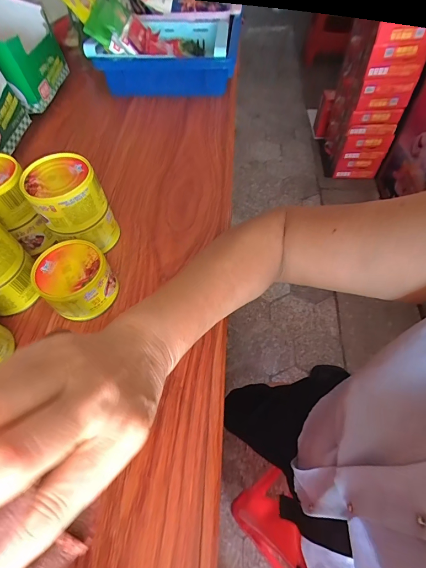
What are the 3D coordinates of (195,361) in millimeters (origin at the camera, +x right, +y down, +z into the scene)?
(-18, 76, 303)

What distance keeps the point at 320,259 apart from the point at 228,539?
0.925m

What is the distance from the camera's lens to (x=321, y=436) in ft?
1.392

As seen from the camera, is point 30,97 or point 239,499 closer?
point 30,97

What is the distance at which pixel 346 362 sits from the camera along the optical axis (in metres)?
1.116

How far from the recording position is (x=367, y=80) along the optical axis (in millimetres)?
1115

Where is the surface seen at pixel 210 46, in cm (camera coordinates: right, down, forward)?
(-0.5, -48.2, 62.4)

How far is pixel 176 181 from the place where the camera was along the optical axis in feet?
1.529

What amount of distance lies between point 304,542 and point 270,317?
0.865m

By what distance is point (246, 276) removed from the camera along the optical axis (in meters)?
0.305

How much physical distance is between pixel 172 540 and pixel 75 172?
344 mm

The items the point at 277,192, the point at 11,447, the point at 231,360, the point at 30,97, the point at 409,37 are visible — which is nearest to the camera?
the point at 11,447

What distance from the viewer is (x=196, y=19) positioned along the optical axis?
617 millimetres

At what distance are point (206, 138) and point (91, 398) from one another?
0.480 metres

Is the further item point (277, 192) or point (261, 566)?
point (277, 192)

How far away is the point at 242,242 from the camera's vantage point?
0.317 m

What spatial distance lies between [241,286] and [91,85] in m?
0.606

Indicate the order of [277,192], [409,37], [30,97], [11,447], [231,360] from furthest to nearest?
[277,192]
[231,360]
[409,37]
[30,97]
[11,447]

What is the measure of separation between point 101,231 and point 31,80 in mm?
344

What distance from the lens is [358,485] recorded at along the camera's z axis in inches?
11.81

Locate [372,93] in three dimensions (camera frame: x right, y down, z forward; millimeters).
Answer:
(627, -748, 1207)

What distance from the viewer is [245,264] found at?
30.8 cm
